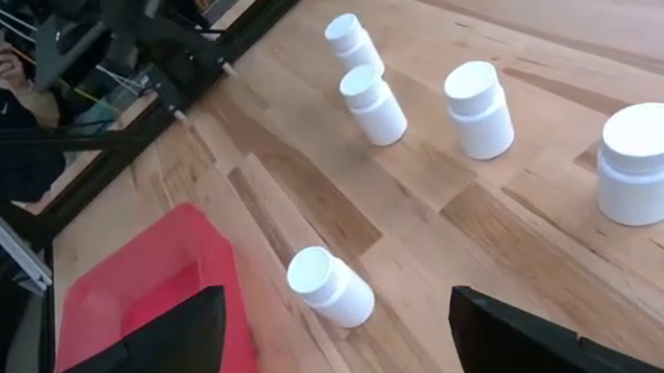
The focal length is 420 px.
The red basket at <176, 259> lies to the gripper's left.
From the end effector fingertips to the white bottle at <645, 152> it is 7.8 inches.
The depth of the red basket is 18.1 inches.
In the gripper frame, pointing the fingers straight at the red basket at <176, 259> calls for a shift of 6.0 inches left and 5.3 inches down.
